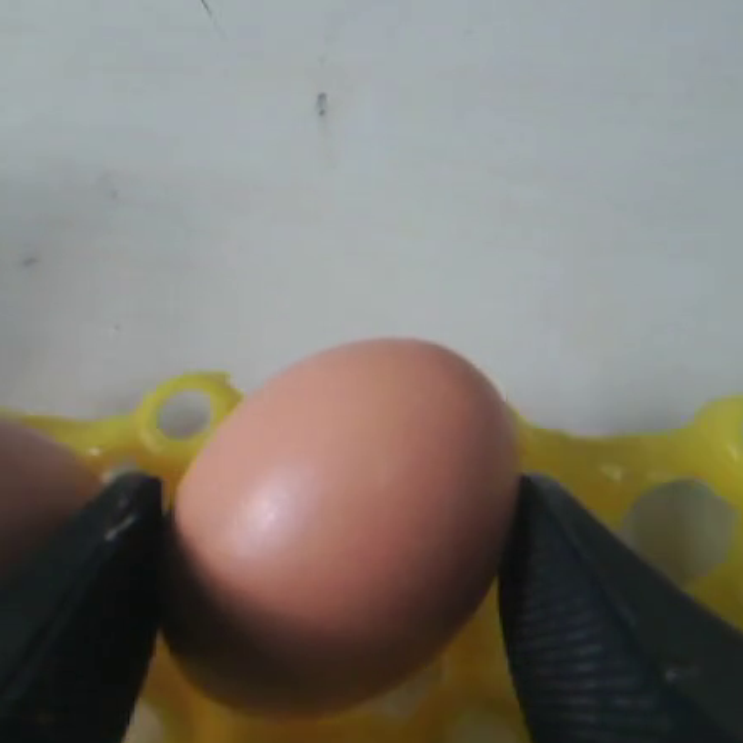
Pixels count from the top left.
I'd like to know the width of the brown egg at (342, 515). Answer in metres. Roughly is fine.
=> 0.04 metres.
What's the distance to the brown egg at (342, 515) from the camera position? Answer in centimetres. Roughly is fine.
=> 9 centimetres.
